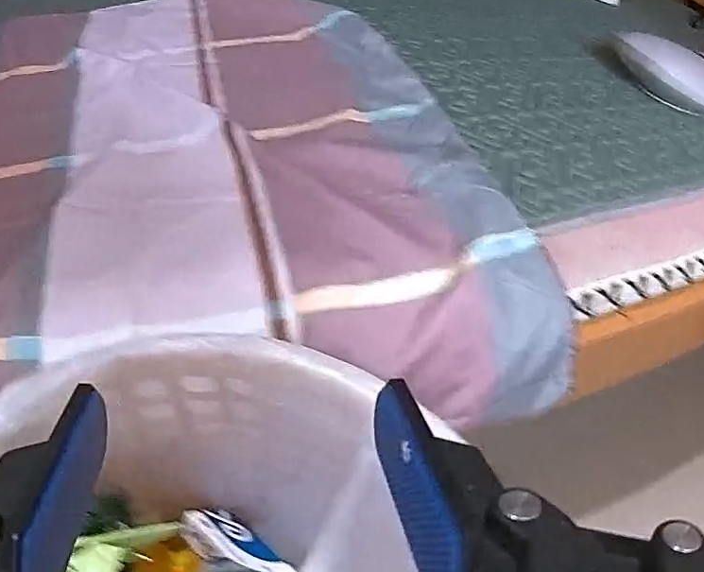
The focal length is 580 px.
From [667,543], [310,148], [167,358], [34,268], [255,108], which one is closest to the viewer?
[667,543]

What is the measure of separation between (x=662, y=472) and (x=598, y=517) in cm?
13.4

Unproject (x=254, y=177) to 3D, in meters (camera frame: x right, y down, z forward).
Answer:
(-0.076, -0.086, 0.452)

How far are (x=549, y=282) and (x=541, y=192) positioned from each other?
10.5cm

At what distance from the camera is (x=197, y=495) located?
13.06 inches

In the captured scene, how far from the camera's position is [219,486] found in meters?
0.329

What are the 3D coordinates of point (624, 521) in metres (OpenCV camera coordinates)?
(0.369, 0.308, 0.664)

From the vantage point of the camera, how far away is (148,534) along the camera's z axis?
0.283m

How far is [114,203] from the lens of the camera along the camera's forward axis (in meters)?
0.413

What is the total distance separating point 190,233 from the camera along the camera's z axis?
402 mm

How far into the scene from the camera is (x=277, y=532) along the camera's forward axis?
33.5cm

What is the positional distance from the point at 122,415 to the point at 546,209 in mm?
363

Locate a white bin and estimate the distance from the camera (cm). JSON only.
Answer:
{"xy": [254, 372], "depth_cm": 27.4}

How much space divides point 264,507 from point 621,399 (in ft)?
2.105

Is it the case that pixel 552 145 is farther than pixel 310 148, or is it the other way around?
pixel 552 145

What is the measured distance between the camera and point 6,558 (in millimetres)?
64

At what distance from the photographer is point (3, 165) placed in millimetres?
443

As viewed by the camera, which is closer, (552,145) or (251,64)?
(552,145)
